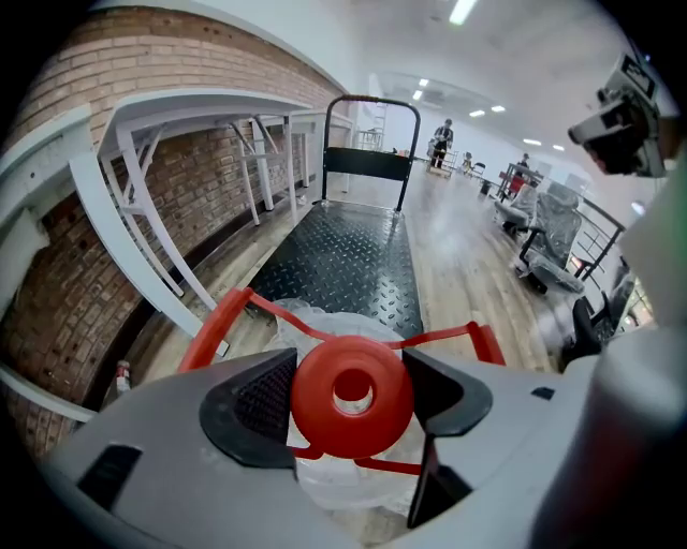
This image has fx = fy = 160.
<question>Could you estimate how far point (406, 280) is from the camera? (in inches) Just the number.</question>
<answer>24.0</answer>
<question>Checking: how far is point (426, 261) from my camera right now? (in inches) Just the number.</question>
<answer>39.1</answer>
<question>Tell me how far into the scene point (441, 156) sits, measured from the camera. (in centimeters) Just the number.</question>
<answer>354.4</answer>
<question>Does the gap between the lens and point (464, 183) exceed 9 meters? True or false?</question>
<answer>False.</answer>
